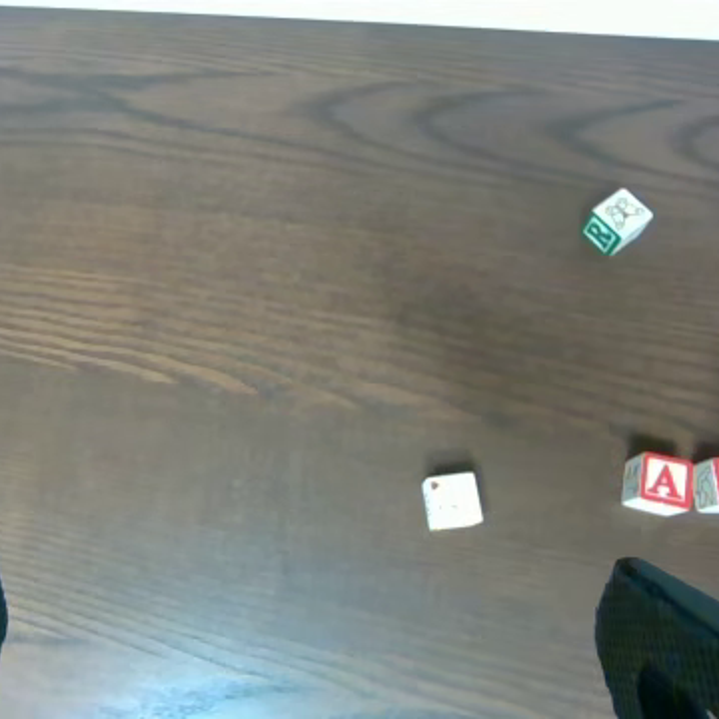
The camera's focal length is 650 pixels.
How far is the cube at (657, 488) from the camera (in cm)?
39.2
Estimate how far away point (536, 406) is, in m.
0.44
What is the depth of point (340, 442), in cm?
44.9
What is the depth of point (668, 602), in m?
0.08
